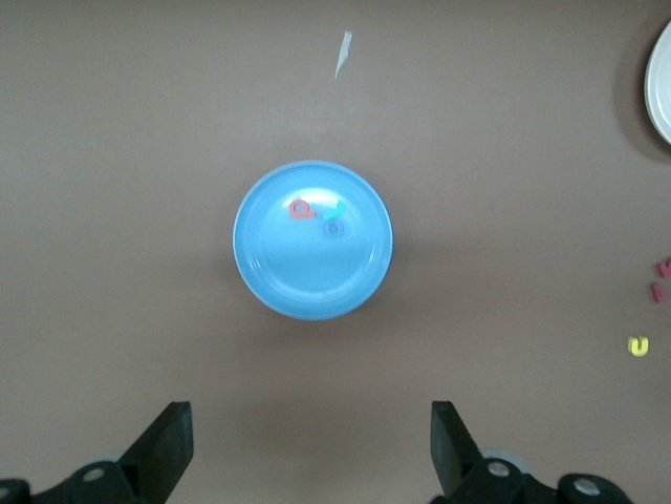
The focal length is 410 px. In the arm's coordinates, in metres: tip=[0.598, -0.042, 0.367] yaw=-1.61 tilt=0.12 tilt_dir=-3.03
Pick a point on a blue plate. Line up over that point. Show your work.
Blue plate: pixel (312, 285)
Where the gripper would land: (325, 245)
Gap right in the image ≈ -0.017 m
Gap up in the image ≈ -0.051 m
Image right, in the arm's axes = (cos(yaw), sin(yaw)) = (cos(-1.61), sin(-1.61)) = (-0.039, -0.999)
Image up, in the arm's axes = (-sin(yaw), cos(yaw)) = (0.999, -0.039)
Move = gap right × image right + gap up × image up = -0.017 × (-0.039, -0.999) + (-0.051) × (0.999, -0.039) = (-0.050, 0.019) m
New position = tip + move = (0.598, -0.042) + (-0.050, 0.019) = (0.548, -0.023) m
Distance to move = √((-0.050)² + 0.019²) = 0.053 m
Lined up before moving (within 0.02 m)? 0.053 ≥ 0.02, so no
